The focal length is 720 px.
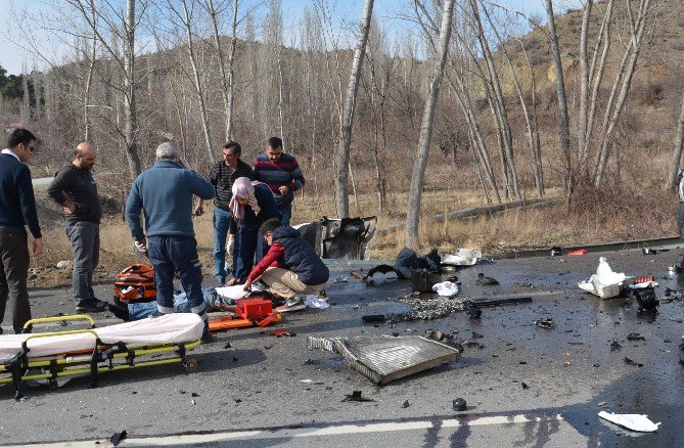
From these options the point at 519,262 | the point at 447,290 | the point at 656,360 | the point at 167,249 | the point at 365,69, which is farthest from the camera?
the point at 365,69

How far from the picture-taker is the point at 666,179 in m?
21.3

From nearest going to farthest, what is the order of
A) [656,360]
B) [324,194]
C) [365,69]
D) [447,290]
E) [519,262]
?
[656,360] < [447,290] < [519,262] < [324,194] < [365,69]

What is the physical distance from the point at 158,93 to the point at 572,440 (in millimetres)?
49523

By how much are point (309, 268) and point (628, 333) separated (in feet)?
11.2

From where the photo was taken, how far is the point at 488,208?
17.7m

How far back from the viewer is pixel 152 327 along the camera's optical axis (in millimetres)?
6245

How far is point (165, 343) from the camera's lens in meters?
6.15

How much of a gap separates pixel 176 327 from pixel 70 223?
3.37 m

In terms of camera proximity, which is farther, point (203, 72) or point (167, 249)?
point (203, 72)

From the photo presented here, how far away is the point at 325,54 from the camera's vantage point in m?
38.7

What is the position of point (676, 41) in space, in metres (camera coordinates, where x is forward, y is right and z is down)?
(54.66, 25.10, -13.72)

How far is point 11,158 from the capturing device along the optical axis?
23.8 feet

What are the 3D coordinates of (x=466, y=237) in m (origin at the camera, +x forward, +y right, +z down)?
(13.81, 2.38, 0.26)

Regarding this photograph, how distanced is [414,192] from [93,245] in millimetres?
6692

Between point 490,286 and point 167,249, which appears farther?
point 490,286

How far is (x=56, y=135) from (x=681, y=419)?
45827 millimetres

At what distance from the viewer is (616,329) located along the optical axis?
700 cm

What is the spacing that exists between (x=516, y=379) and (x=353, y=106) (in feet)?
31.8

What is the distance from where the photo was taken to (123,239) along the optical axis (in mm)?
18341

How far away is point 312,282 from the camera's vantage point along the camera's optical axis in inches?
327

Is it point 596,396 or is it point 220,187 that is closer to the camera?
point 596,396

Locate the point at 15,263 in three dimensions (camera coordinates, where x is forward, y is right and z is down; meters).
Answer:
(7.13, -3.27, 0.39)
